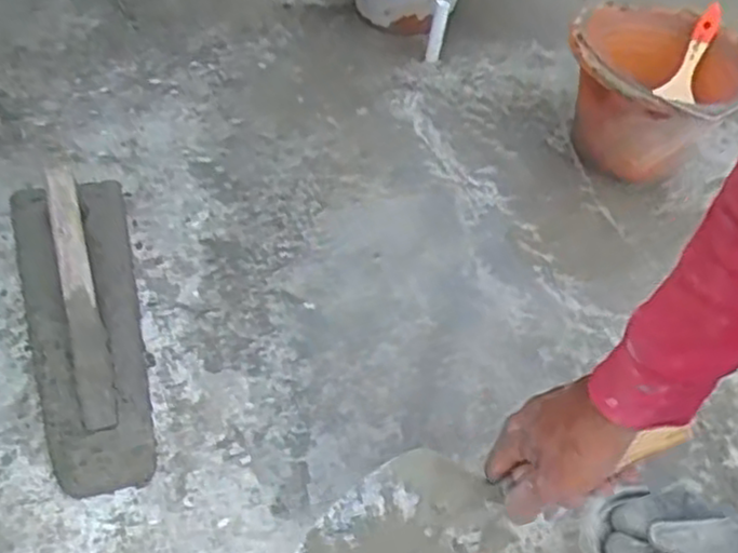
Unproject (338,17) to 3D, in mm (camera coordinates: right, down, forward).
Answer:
(-52, -444, 1344)

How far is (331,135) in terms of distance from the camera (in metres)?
1.076

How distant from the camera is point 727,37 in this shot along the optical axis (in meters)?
1.060

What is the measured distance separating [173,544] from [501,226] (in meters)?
0.558

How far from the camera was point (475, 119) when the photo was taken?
3.748 ft

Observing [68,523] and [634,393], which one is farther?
[68,523]

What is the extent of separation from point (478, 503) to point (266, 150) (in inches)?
23.78

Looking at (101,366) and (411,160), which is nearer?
(101,366)

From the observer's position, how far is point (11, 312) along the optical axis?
799 millimetres

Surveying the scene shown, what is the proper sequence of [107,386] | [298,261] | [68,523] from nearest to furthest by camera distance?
1. [68,523]
2. [107,386]
3. [298,261]

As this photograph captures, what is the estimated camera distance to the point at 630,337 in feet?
1.430

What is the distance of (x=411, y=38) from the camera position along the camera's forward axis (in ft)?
4.299

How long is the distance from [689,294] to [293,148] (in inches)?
28.19

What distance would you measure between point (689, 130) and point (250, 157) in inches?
22.34

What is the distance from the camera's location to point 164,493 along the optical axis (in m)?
0.681

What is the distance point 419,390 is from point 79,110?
617 mm

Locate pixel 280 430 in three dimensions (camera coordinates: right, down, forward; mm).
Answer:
(-85, 147, 740)

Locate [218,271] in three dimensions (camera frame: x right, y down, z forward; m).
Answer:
(-0.169, -0.005, 0.878)

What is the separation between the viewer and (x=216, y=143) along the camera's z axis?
3.428 ft

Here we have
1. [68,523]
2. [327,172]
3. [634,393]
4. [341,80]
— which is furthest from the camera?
[341,80]

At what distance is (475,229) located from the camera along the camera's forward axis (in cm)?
98.7

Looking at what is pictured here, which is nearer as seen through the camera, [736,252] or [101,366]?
[736,252]

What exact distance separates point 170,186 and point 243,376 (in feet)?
1.010
